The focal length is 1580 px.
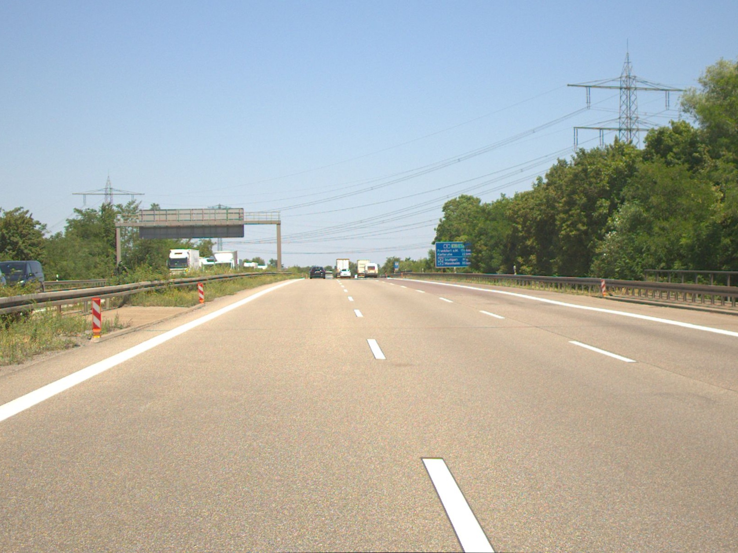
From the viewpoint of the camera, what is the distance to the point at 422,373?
20.5m

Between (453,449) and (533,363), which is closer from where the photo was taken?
(453,449)

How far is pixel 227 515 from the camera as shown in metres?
9.28

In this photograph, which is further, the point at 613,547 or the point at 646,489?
the point at 646,489

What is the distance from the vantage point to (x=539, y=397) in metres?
17.2

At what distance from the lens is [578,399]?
16980mm

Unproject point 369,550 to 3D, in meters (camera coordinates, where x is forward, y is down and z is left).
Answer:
(8.13, 1.40, 0.00)

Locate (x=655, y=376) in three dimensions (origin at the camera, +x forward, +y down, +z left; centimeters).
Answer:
(2047, 129, -372)

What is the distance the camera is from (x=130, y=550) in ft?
27.0

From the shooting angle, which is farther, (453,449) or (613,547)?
(453,449)

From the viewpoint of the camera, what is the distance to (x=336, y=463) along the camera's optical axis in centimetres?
1160

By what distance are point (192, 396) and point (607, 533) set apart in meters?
8.94

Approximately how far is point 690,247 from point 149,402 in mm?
61216

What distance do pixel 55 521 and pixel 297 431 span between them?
4729 millimetres

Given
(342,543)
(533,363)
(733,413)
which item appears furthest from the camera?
(533,363)

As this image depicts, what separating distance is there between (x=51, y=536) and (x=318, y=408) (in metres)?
7.20

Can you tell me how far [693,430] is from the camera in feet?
46.0

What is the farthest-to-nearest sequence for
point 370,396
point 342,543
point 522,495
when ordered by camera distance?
point 370,396, point 522,495, point 342,543

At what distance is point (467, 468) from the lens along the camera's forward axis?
11.4 meters

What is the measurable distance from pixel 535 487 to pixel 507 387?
7.92 meters

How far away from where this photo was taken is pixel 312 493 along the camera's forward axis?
10.2m

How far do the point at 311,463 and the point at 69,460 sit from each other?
1.84 m

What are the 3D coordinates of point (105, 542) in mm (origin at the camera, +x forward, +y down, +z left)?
(8544, 1424, 1421)
